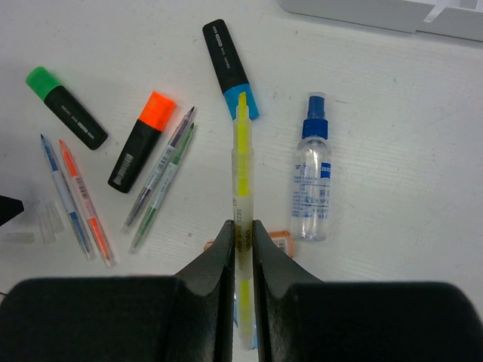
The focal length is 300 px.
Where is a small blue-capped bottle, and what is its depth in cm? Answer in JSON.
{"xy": [312, 181], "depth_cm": 25.1}
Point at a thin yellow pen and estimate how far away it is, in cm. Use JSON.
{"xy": [243, 173], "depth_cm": 12.7}
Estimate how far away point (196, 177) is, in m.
0.295
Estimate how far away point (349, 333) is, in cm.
3.0
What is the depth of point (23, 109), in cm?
32.4
